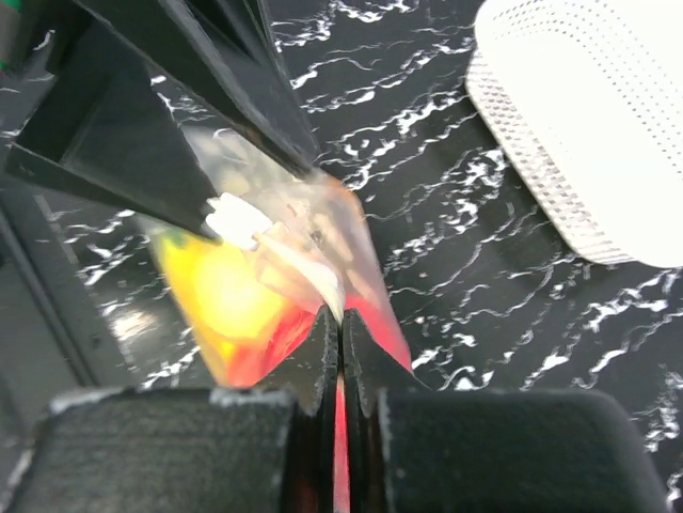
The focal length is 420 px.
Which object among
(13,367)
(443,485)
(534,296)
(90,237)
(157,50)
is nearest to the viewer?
(443,485)

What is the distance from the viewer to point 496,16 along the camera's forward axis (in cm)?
48.1

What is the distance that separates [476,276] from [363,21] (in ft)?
1.167

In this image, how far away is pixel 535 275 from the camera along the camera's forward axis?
1.554ft

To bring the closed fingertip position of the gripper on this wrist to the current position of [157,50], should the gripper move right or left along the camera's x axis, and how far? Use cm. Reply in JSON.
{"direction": "left", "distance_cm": 4.4}

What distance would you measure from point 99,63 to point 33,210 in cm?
32.0

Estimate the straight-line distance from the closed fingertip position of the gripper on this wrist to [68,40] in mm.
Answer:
142

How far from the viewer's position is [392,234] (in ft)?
1.504

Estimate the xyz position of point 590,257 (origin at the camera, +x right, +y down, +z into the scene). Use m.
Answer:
(0.277, -0.005, 0.469)

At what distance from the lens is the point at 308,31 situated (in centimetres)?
51.7

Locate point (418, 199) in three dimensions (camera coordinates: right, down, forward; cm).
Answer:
(8.3, -7.0, 47.6)

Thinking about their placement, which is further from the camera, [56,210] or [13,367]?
[56,210]

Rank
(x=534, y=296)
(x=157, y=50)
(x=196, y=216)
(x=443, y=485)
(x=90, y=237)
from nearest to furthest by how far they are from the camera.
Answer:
(x=443, y=485)
(x=157, y=50)
(x=196, y=216)
(x=90, y=237)
(x=534, y=296)

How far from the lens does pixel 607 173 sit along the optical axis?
0.529 m

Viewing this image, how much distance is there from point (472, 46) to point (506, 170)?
18.6 cm

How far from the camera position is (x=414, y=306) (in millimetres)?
439

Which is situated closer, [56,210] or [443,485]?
[443,485]

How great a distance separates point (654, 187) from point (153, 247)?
609mm

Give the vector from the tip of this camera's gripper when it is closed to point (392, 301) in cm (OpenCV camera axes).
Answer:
(5.0, 2.3, 28.7)

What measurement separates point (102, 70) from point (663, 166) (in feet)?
2.086

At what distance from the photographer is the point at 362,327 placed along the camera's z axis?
120mm

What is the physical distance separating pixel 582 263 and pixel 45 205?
583mm

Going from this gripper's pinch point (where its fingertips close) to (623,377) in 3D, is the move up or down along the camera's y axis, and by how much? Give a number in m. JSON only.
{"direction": "down", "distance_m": 0.109}

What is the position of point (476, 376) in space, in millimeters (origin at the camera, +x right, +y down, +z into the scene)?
(135, 119, 429)

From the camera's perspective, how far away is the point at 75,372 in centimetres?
37.0

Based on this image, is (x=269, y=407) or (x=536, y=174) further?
(x=536, y=174)

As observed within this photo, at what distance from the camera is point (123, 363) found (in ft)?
1.246
